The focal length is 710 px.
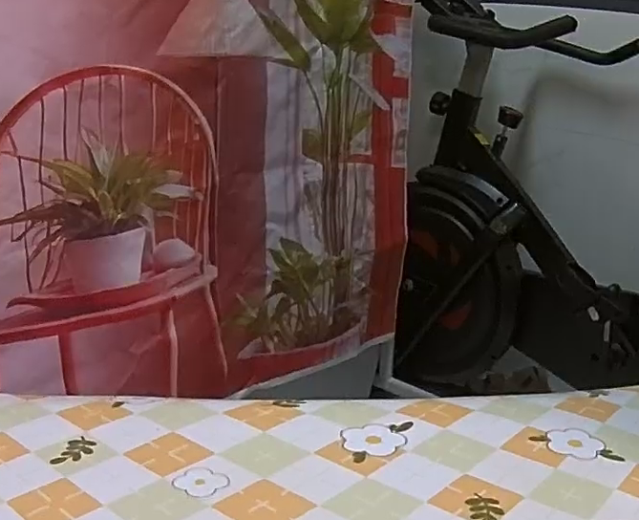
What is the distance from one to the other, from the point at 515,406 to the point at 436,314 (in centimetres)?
96.6

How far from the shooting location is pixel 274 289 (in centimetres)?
133.6

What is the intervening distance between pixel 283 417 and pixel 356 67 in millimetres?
907

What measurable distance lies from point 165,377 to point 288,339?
11.39 inches

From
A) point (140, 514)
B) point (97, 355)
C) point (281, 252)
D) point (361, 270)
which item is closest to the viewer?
point (140, 514)

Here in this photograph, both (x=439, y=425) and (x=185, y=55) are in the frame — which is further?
(x=185, y=55)

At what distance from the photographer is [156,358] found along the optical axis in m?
1.155

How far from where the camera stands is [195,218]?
1.169m

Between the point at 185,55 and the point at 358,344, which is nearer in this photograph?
the point at 185,55

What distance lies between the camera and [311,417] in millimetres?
646

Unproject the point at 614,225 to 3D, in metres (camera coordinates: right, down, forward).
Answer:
(0.695, -0.103, 1.597)

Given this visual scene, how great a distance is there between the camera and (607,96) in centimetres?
156.8

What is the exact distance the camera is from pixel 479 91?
1514mm

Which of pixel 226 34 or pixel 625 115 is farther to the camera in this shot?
pixel 625 115

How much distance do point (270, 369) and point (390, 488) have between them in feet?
2.766

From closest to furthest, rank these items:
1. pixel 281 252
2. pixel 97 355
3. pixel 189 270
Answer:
pixel 97 355
pixel 189 270
pixel 281 252

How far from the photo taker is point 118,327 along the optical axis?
1091 mm

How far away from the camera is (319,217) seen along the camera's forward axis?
1387mm

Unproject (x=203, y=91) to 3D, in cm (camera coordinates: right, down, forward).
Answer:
(-18.2, -27.6, 112.8)

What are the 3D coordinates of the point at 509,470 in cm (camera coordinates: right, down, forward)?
(15.9, 17.0, 55.8)

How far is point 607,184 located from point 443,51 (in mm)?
489

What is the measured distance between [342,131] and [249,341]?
44.5cm

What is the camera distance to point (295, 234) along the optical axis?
1350 mm
